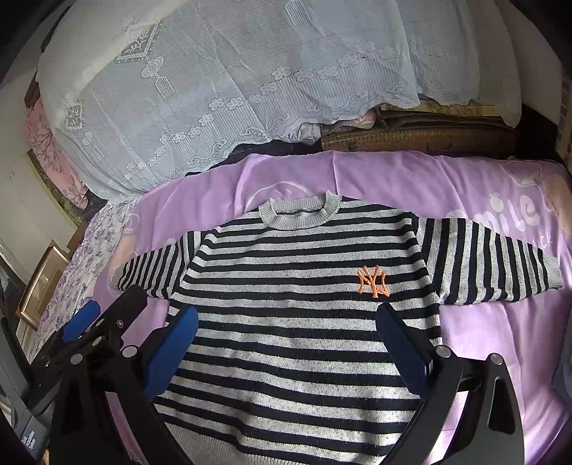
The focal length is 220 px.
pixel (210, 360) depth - 0.265 m
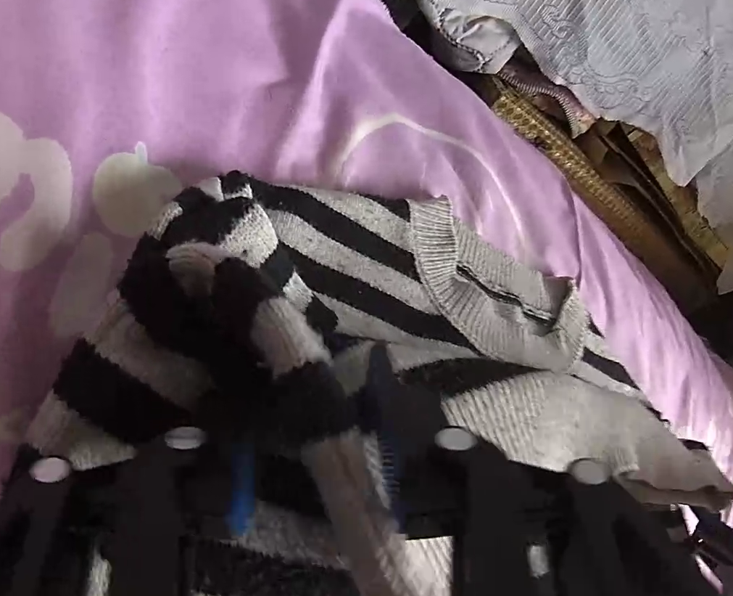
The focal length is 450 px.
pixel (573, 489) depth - 0.071 m
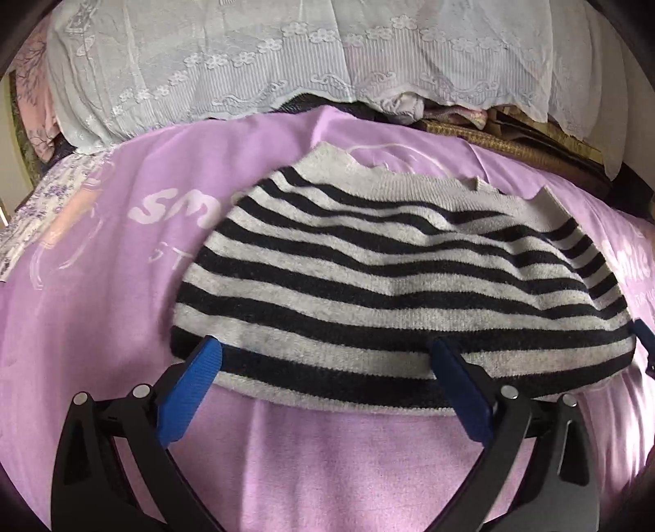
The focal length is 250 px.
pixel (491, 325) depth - 0.125 m
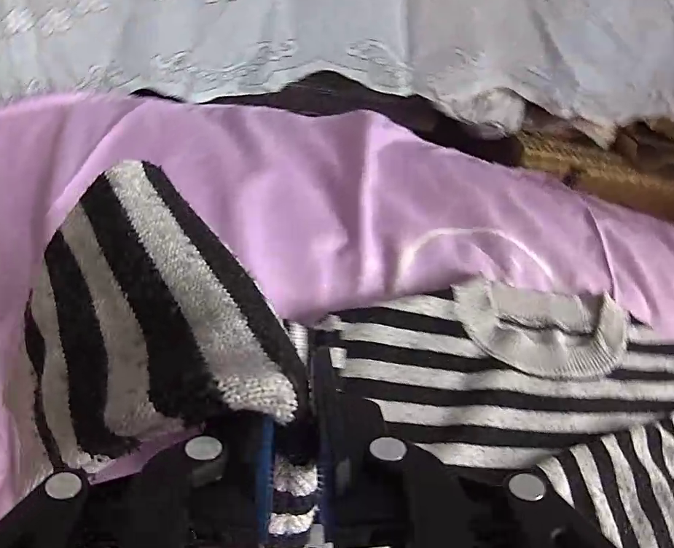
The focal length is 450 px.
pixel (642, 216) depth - 0.446 m
